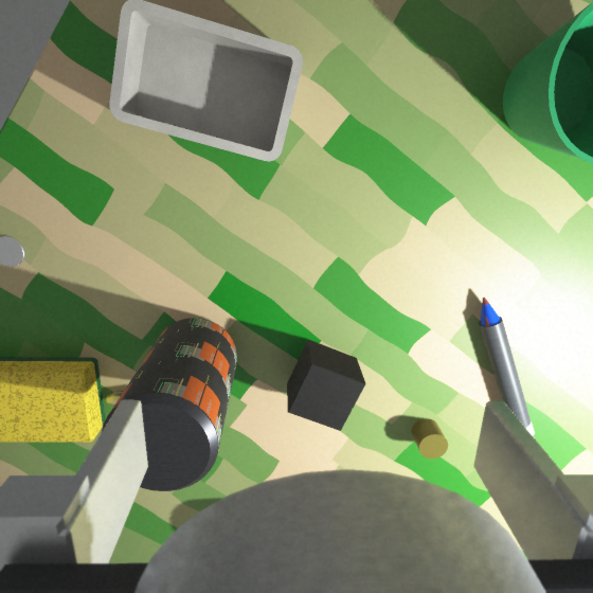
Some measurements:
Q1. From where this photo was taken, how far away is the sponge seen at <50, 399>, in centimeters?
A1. 34.1 centimeters

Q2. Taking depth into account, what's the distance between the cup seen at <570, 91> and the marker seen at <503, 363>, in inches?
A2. 8.0 inches

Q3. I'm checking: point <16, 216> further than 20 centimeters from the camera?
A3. yes

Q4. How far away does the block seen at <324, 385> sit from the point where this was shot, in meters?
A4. 0.326 meters

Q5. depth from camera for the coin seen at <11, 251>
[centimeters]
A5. 33.0 centimeters

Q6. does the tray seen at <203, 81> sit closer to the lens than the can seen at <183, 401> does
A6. no

